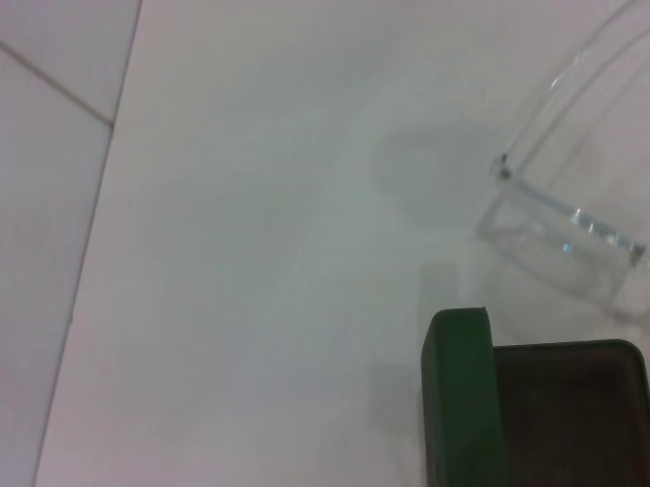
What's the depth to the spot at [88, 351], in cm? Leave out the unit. 40.6
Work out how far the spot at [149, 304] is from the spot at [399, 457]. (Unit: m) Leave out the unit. 0.188
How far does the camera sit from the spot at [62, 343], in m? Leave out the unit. 0.416
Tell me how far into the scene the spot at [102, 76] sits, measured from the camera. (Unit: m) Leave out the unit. 0.461
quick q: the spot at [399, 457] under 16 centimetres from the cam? no
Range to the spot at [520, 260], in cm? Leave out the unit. 30.2
